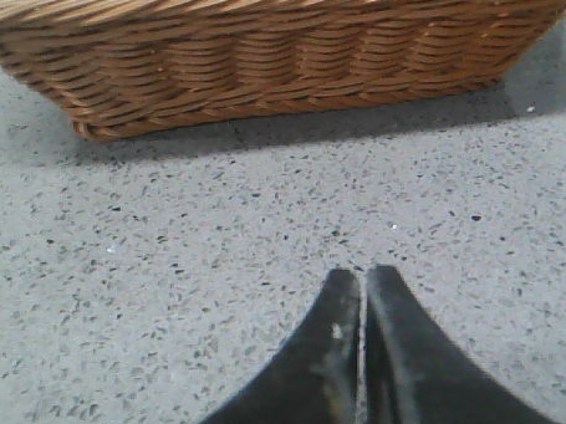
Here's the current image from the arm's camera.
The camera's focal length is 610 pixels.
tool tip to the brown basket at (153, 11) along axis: 3.2 in
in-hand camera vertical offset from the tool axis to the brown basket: 2.0 in up
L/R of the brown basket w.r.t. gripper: Left
